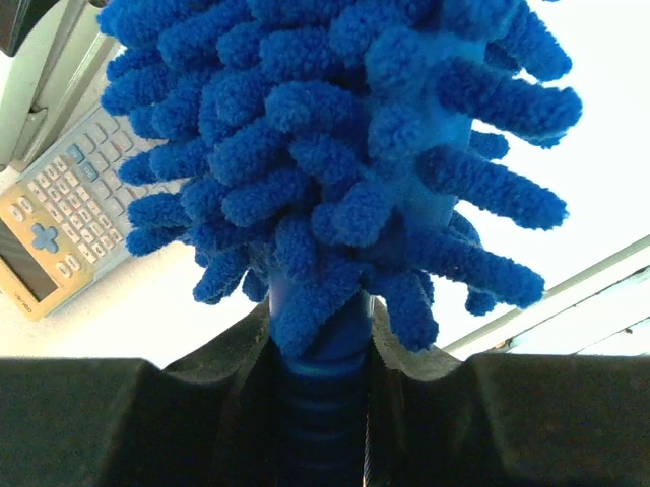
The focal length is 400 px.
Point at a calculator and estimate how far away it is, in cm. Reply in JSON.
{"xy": [64, 220], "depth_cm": 25.4}
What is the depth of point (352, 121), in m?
0.068
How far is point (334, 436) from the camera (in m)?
0.097
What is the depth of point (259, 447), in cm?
8.3
